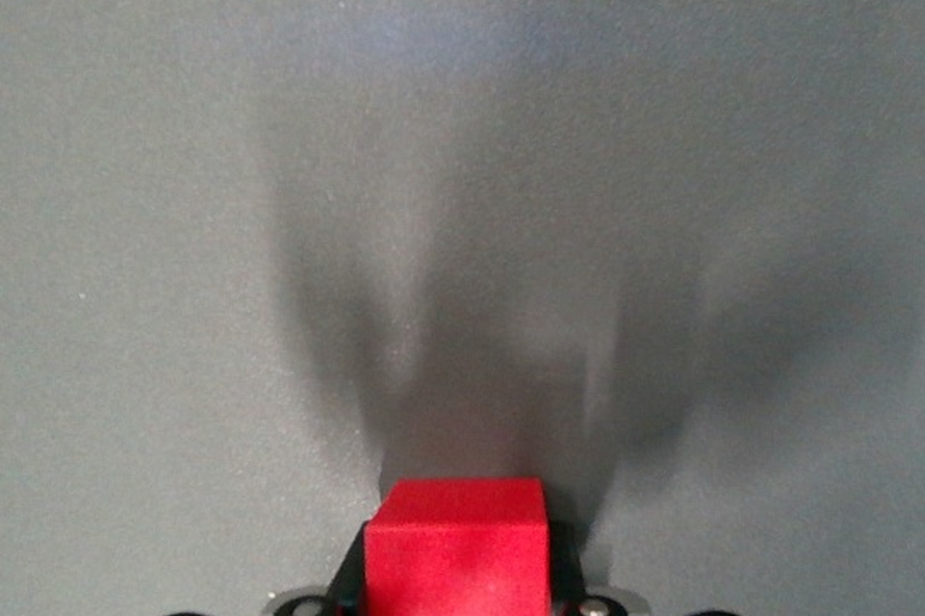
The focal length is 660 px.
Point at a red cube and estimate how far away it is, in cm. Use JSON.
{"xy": [459, 596], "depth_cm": 12.6}
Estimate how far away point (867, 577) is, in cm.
15.6
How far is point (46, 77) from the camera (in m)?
0.127
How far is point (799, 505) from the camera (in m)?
0.151
